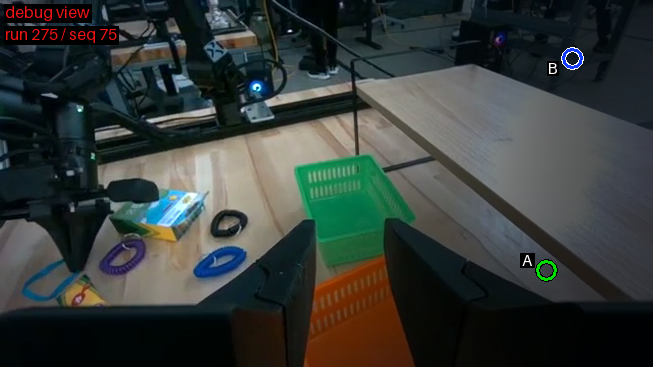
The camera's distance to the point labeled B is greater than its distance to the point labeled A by 254 cm.
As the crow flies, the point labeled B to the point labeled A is 341 cm.
